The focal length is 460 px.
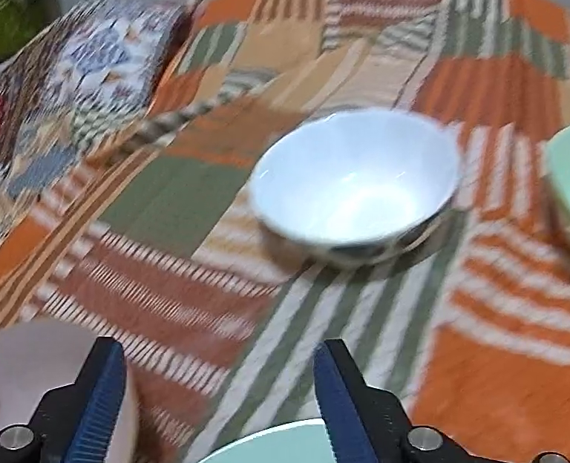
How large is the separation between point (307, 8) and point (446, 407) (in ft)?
2.051

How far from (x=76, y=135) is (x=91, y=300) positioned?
14.43 inches

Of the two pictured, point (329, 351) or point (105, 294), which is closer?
point (329, 351)

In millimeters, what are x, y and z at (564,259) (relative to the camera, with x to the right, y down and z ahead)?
(198, 18, 280)

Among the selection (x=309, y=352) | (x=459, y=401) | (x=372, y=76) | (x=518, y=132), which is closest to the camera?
(x=459, y=401)

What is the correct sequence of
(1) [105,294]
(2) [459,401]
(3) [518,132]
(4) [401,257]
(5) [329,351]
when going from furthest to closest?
1. (3) [518,132]
2. (1) [105,294]
3. (4) [401,257]
4. (2) [459,401]
5. (5) [329,351]

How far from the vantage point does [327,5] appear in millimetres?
659

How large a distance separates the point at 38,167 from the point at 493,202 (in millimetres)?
612

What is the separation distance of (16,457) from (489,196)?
0.323 meters

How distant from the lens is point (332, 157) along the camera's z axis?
351 mm

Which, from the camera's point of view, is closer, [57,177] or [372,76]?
[372,76]

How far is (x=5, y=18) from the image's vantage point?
1.208 metres

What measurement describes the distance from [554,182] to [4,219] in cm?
63.3

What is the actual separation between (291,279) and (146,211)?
154 mm

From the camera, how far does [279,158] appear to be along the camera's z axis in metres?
0.340

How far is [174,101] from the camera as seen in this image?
58.3 cm

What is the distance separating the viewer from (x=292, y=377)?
0.251 meters

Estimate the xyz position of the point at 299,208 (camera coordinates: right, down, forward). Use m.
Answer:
(0.010, -0.016, 0.328)

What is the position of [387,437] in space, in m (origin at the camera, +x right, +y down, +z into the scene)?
(0.021, 0.039, 0.081)

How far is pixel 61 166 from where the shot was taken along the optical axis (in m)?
0.598

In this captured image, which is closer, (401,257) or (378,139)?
(401,257)

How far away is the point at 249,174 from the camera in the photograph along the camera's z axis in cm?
39.4

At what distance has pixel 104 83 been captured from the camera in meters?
0.646
